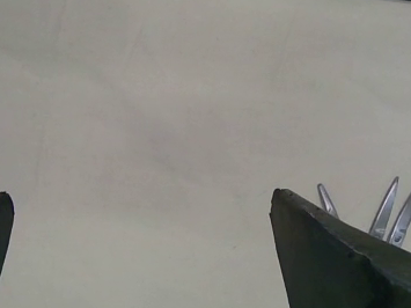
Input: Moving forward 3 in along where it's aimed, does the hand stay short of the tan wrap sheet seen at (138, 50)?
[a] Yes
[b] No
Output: a
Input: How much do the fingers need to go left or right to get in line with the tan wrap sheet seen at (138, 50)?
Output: left: 0.3 in
